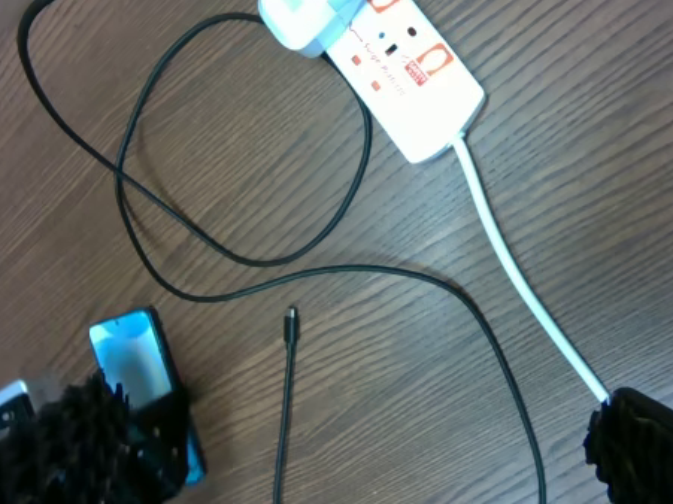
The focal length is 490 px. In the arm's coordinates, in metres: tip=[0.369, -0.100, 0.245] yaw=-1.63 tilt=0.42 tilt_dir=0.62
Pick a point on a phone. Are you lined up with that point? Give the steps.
Phone: at (129, 342)
Spot straight below the gripper: (470, 247)
Gap right in the picture ~ -0.289 m
Gap up in the picture ~ -0.096 m
Picture right, in the arm's axes = (cos(yaw), sin(yaw)) = (cos(-1.63), sin(-1.63)) = (-0.059, -0.998)
Picture up, in the arm's axes = (-sin(yaw), cos(yaw)) = (0.998, -0.059)
Move = gap right * picture right + gap up * picture up = -0.289 * (-0.059, -0.998) + (-0.096) * (0.998, -0.059) = (-0.079, 0.294) m
Goal = tip + move = (0.369, -0.100) + (-0.079, 0.294) = (0.290, 0.194) m
Length of the move = sqrt((-0.079)**2 + 0.294**2) = 0.304 m
Lined up (within 0.02 m)? 0.304 >= 0.02, so no
